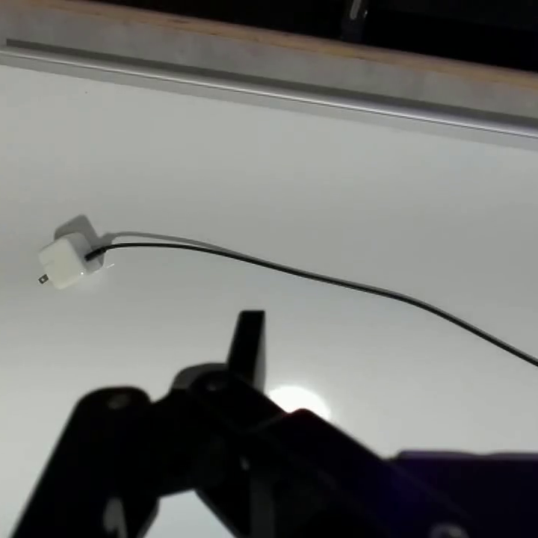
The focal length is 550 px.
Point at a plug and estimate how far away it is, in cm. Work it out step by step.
Position in the image: (66, 266)
Edges: (42, 275), (90, 246)
Size in the image = sqrt((90 - 42)^2 + (275 - 246)^2) = 56 px
True size ≈ 5.6 cm
Depth = focal length * true size / size in the image = 550 * 5.6 / 56 = 55.0 cm
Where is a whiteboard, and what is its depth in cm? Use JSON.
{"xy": [528, 237], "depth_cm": 47.0}
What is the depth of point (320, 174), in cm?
49.6
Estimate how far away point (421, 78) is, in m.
0.46
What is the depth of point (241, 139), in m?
0.50
